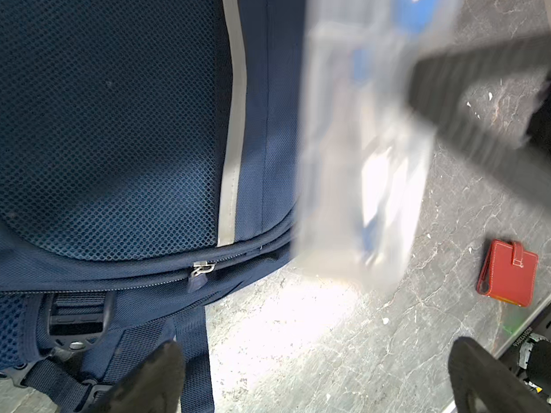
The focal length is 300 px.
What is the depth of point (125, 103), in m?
0.16
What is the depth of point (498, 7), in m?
0.44
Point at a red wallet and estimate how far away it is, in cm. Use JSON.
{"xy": [509, 273], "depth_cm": 42.6}
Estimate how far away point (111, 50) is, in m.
0.16
